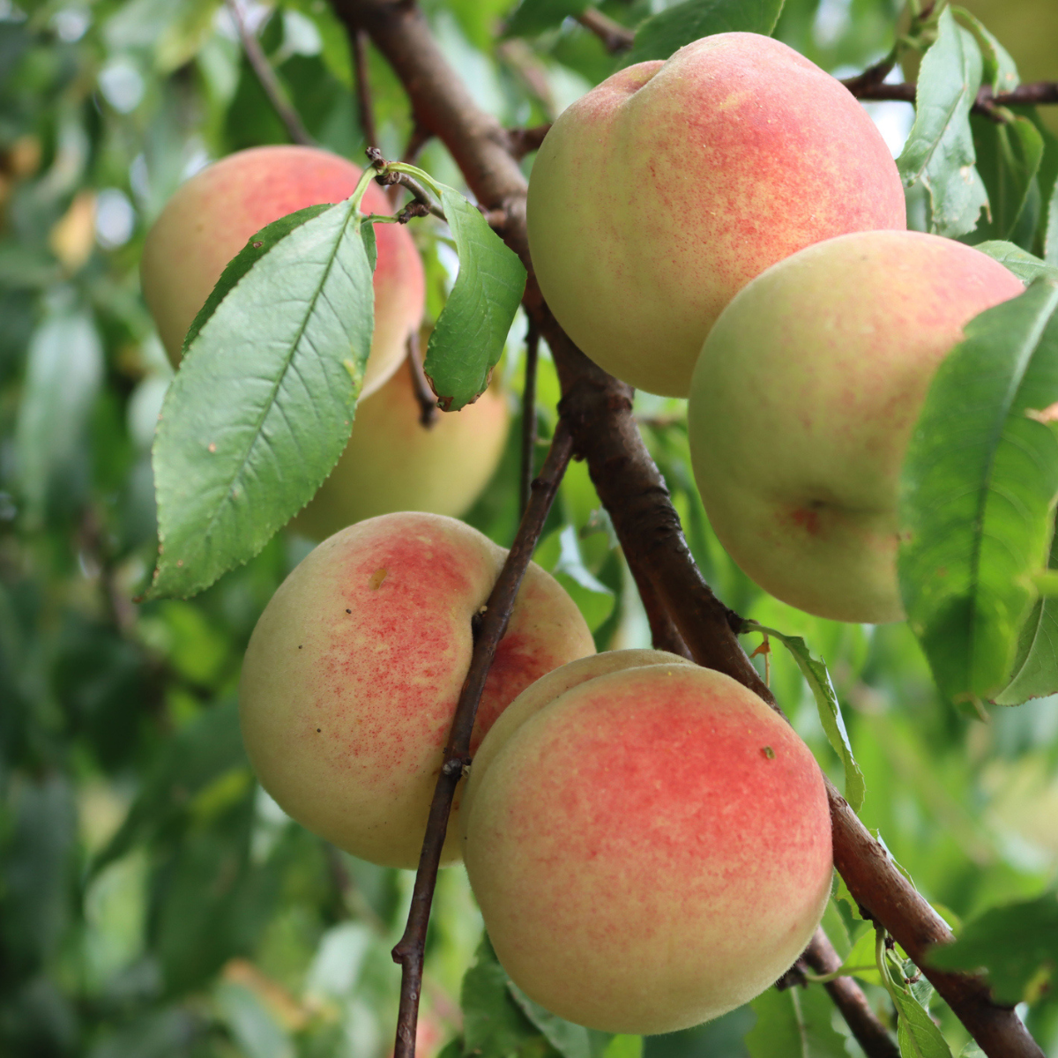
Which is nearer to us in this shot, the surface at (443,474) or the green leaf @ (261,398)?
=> The green leaf @ (261,398)
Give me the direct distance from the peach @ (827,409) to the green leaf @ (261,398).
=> 10.3 centimetres
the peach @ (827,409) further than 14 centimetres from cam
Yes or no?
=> Yes
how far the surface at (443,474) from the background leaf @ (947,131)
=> 20.4 centimetres
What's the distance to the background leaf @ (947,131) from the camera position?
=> 38.6 centimetres
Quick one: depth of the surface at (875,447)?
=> 27.4 centimetres
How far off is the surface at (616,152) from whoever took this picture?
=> 33.0 centimetres
